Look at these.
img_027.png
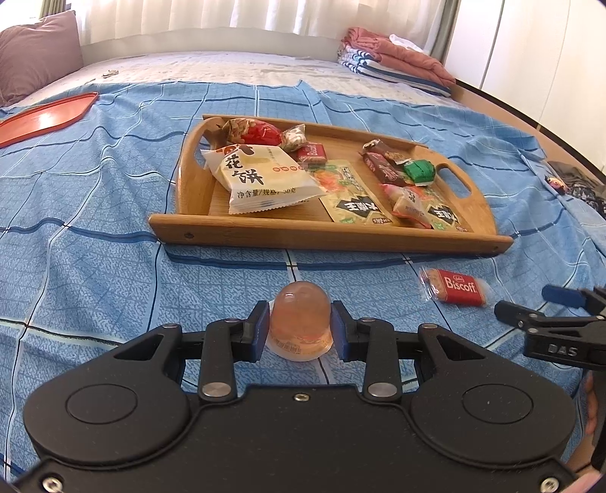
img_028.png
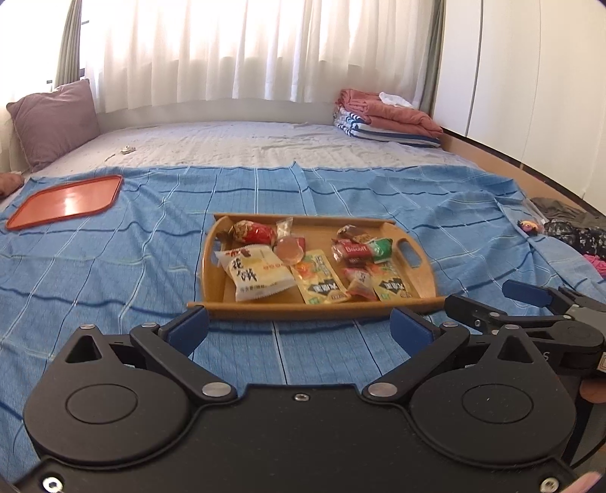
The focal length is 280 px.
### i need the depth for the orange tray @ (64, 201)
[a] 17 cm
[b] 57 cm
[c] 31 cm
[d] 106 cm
b

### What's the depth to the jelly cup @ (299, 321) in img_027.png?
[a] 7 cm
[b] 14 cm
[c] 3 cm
b

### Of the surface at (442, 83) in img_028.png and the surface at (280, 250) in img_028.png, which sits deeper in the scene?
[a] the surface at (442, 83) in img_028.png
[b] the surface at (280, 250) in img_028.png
a

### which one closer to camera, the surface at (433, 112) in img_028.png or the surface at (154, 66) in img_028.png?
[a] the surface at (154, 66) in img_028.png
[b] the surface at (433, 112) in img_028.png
a

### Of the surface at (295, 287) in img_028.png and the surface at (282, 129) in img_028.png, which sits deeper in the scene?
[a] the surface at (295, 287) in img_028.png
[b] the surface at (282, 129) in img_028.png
b

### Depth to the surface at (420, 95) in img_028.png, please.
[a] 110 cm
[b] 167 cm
b

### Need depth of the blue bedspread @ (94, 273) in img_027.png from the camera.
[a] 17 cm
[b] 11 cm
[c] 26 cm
a

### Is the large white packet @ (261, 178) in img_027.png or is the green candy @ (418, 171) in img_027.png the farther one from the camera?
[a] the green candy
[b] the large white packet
a

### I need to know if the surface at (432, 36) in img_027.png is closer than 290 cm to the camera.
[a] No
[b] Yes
b

